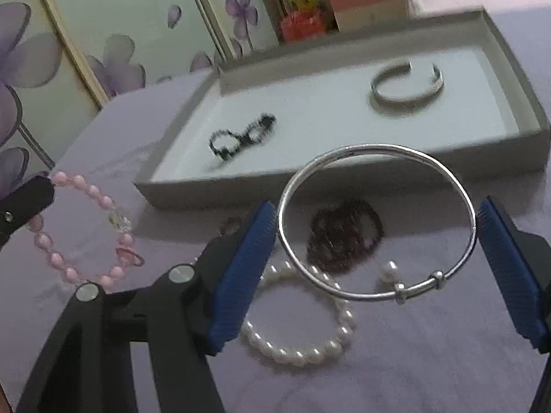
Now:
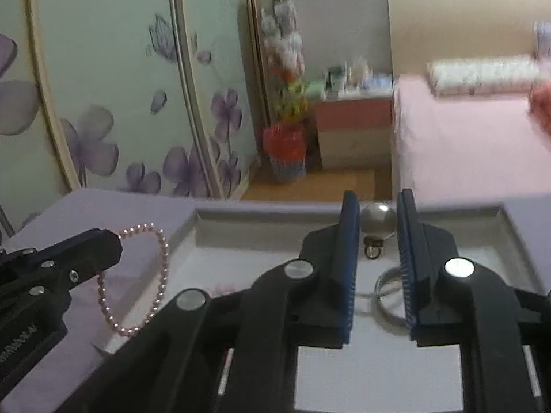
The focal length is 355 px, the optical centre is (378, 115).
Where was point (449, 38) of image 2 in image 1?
out of view
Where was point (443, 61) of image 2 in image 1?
out of view
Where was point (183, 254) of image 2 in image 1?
[211, 104]
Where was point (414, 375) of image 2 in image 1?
[411, 145]
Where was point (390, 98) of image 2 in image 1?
out of view
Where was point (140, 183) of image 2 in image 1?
hidden
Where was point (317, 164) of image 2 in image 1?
hidden
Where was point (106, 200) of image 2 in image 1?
[139, 95]
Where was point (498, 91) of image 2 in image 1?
out of view
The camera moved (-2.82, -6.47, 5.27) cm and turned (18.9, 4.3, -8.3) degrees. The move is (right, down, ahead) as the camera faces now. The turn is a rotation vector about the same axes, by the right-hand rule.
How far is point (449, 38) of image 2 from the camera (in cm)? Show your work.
Match in image 1: out of view, so can't triangulate
Depth ≈ 210.7 cm
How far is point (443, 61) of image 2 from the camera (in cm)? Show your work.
Match in image 1: out of view, so can't triangulate
Depth ≈ 214.3 cm
